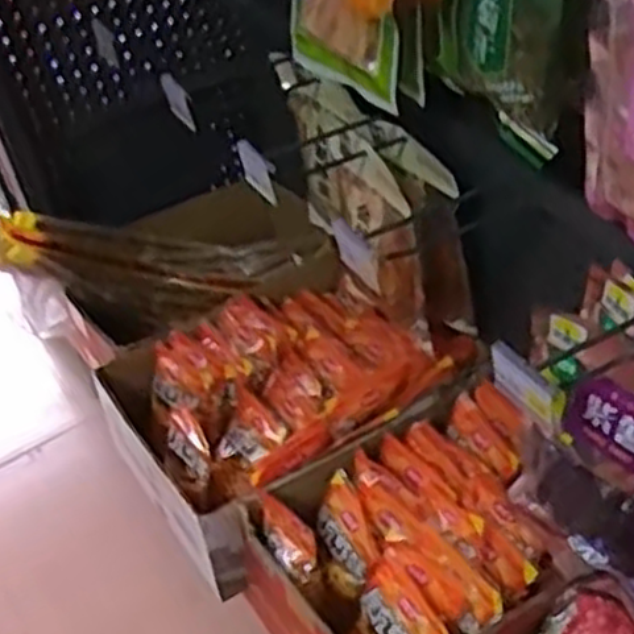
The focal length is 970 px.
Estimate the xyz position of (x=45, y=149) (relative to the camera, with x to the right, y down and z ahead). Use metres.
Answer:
(-0.347, -0.214, 1.254)

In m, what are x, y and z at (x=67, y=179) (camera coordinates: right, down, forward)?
(-0.331, -0.183, 1.303)

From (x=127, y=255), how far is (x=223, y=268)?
0.438ft

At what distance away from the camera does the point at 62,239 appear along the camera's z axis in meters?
1.236

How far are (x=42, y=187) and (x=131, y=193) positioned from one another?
4.91 inches

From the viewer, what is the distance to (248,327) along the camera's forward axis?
1.135m

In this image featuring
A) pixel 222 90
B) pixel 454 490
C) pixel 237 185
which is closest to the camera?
pixel 454 490

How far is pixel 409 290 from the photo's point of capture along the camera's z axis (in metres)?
0.962

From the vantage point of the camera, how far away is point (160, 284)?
1.321m

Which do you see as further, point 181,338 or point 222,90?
point 222,90

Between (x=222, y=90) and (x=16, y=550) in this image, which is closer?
(x=222, y=90)

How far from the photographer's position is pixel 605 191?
0.664 metres

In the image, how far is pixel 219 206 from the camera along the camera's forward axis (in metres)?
1.351

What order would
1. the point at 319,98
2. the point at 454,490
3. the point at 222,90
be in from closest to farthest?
the point at 454,490 < the point at 319,98 < the point at 222,90

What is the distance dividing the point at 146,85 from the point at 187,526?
0.588 meters

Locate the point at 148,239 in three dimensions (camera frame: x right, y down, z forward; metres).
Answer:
(-0.226, -0.104, 1.309)

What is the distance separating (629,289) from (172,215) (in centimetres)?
74.4

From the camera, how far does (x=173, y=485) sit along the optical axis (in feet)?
3.355

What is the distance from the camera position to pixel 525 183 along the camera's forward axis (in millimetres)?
803

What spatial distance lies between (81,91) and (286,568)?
66.2 cm

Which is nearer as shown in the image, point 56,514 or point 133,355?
point 133,355

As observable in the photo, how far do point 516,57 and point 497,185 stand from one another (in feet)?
0.480

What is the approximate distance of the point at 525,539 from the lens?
2.919ft
